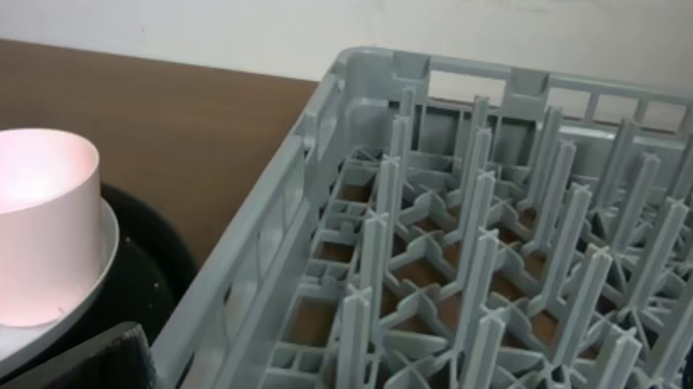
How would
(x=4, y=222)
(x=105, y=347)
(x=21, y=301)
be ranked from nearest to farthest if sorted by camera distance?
(x=105, y=347) → (x=4, y=222) → (x=21, y=301)

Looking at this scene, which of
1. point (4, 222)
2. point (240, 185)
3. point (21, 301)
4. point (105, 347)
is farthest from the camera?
point (240, 185)

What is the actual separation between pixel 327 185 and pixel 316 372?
0.448ft

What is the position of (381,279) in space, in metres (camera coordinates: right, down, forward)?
(0.021, 0.047, 0.311)

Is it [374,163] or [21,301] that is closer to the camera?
[21,301]

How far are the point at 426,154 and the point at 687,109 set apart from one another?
21.3 centimetres

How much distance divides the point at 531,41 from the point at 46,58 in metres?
0.533

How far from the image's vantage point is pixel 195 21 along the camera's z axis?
24.36 inches

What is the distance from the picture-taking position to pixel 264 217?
0.255 metres

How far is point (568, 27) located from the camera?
544 millimetres

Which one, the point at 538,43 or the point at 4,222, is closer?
the point at 4,222

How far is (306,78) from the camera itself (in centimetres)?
63.1

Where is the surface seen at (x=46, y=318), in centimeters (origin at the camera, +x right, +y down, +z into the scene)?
(-15.6, 6.5, 31.4)

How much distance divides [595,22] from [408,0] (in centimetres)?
19.8

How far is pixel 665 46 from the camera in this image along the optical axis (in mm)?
534

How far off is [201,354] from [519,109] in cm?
32.1

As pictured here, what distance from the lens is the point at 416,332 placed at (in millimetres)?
309

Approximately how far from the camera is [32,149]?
312mm

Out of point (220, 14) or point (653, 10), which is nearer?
point (653, 10)

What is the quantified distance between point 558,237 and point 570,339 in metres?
0.060

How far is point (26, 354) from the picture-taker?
28.6 centimetres

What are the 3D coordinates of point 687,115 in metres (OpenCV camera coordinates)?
(0.270, -0.061, 0.401)

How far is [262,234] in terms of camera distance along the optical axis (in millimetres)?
259
